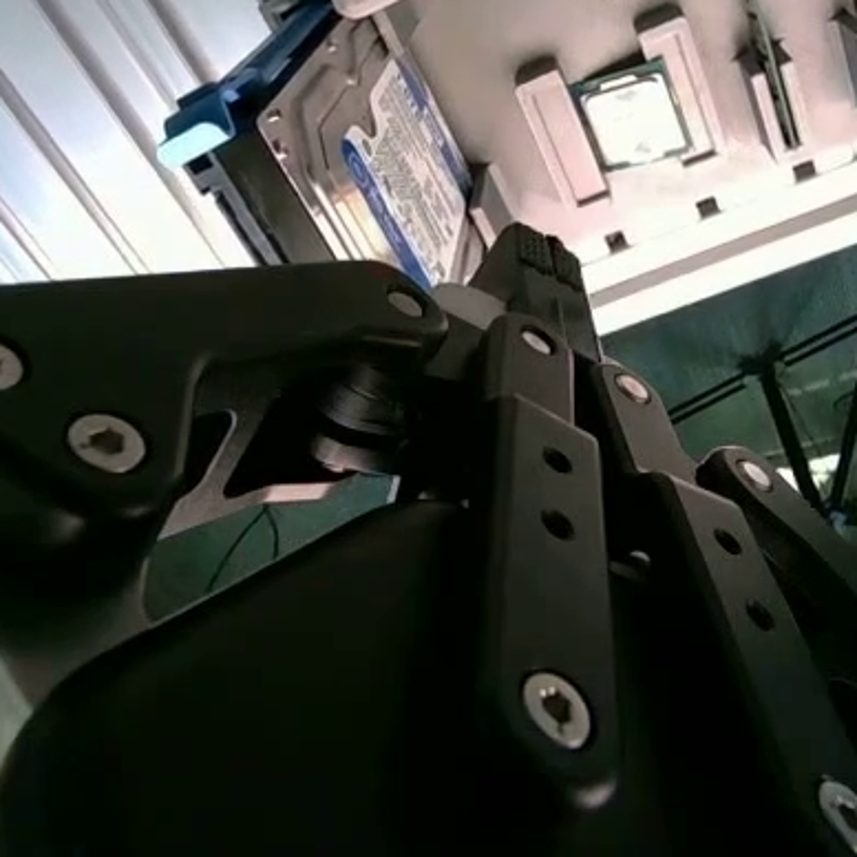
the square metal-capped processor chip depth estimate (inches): 13
